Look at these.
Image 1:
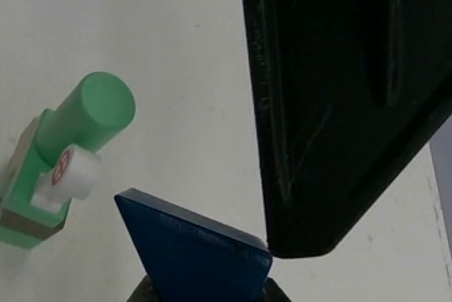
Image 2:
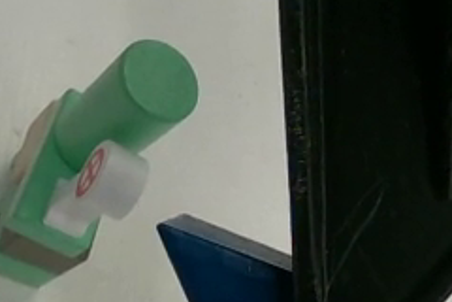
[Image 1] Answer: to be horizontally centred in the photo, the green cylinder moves right.
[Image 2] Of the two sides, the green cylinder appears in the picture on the left.
